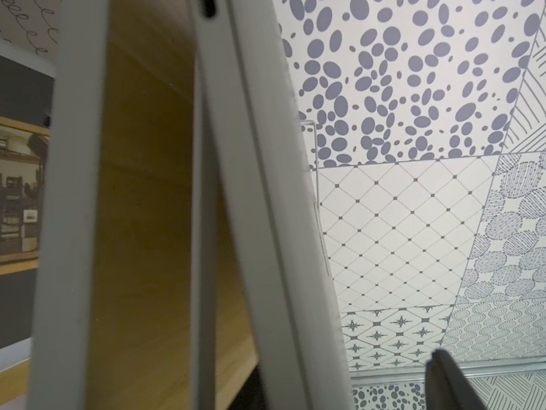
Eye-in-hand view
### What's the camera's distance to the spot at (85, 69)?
Close to 10.0 centimeters.

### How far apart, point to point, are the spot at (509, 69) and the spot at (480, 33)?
It comes to 5.9 centimeters.

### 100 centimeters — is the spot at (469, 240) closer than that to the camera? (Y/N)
Y

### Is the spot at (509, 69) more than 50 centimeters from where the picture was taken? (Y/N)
N

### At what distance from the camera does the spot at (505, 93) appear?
36.0 centimeters or so.

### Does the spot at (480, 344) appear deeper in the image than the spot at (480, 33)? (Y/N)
Y

